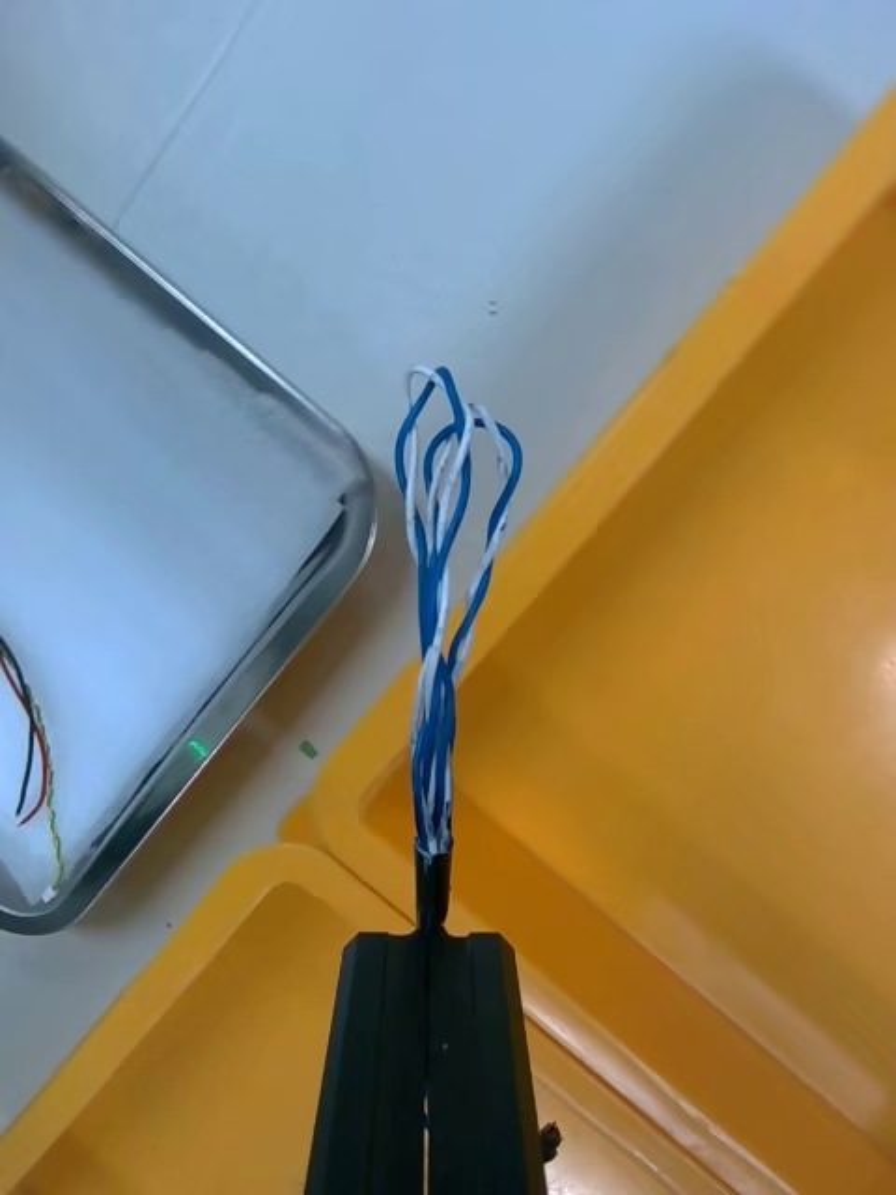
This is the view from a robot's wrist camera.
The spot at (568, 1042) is 0.07 m above the table.
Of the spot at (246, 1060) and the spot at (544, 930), the spot at (544, 930) is higher.
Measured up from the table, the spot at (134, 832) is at 0.03 m.
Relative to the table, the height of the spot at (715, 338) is 0.06 m.
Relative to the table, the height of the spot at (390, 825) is 0.06 m.
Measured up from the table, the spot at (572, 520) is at 0.06 m.
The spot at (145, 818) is 0.03 m above the table.
